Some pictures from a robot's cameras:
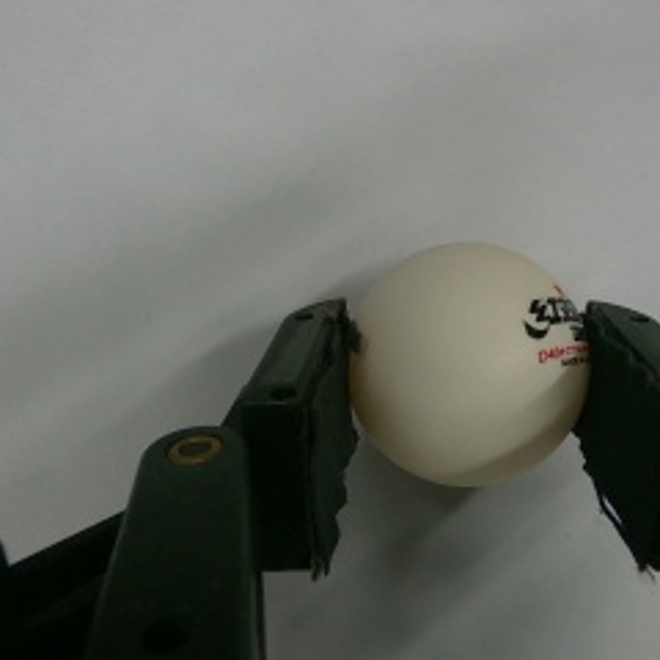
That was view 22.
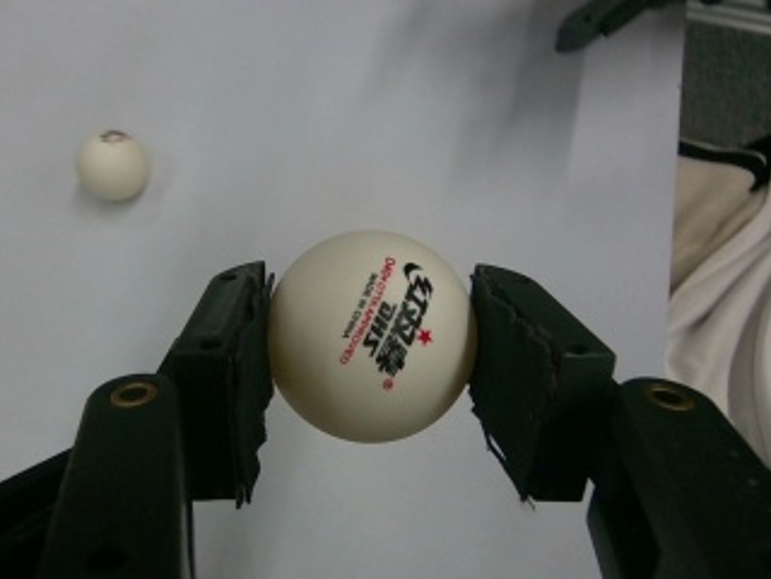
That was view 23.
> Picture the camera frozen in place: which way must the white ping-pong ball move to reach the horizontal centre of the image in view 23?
Right
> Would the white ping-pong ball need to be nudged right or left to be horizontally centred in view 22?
Left
